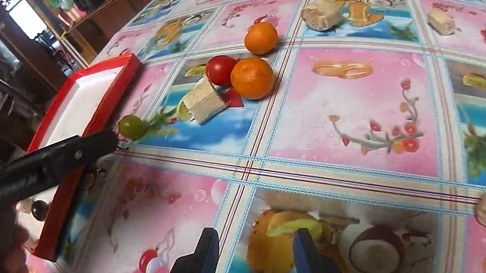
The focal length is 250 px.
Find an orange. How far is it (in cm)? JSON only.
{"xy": [253, 78], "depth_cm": 19.1}
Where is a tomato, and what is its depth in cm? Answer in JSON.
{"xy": [219, 67], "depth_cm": 21.2}
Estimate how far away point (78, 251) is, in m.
0.199
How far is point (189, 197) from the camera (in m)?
0.186
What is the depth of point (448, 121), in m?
0.143
